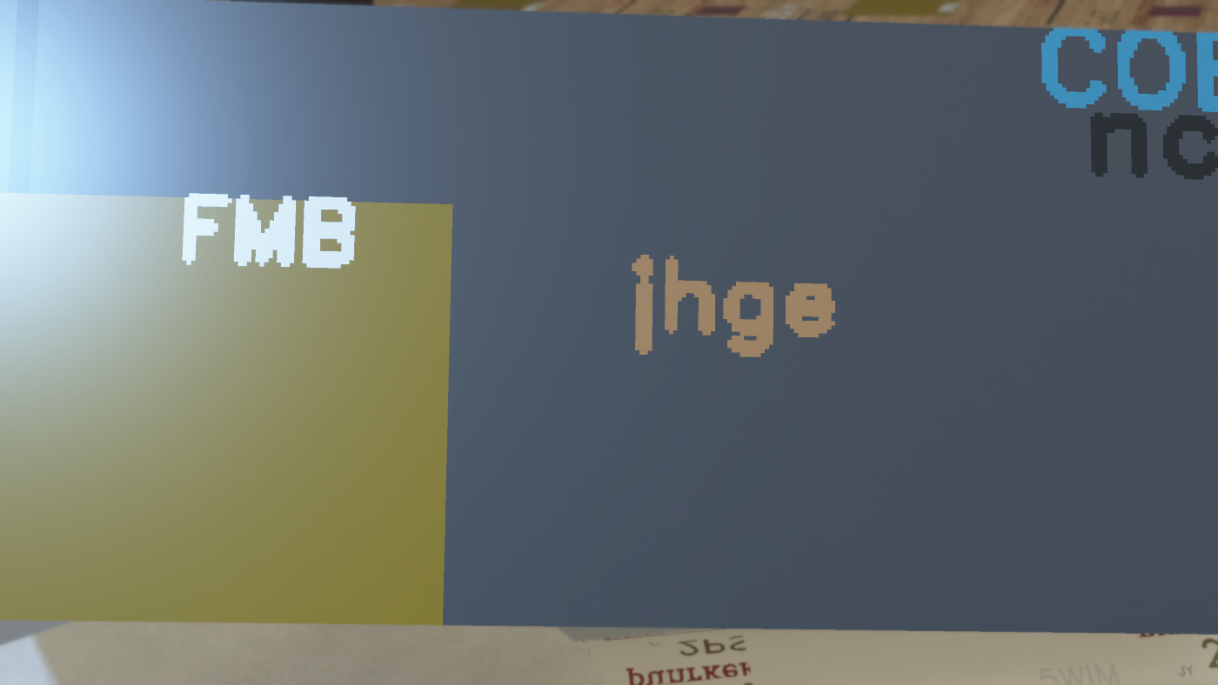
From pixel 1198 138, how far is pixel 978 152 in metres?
0.021

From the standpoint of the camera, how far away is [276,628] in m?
0.330

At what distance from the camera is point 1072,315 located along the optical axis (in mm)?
175

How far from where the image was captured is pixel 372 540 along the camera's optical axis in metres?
0.169

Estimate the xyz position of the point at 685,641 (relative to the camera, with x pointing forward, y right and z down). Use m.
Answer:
(0.307, 0.012, 0.049)

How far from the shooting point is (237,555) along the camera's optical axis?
0.168 m

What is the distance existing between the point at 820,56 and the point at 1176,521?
0.178ft

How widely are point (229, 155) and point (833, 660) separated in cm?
15.9

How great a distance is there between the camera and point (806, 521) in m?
0.172

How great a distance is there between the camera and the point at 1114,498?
6.84 inches

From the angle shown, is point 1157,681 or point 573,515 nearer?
point 573,515

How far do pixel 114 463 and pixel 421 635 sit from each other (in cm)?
15.5

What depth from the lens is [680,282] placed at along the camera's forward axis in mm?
173

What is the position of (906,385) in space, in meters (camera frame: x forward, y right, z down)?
(0.174, 0.027, 0.004)

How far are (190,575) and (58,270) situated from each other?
0.098ft

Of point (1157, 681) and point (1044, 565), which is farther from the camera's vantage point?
point (1157, 681)

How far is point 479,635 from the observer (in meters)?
0.311

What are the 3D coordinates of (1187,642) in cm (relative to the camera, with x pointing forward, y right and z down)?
(29.5, 9.1, 4.7)

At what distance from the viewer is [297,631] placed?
0.328 meters
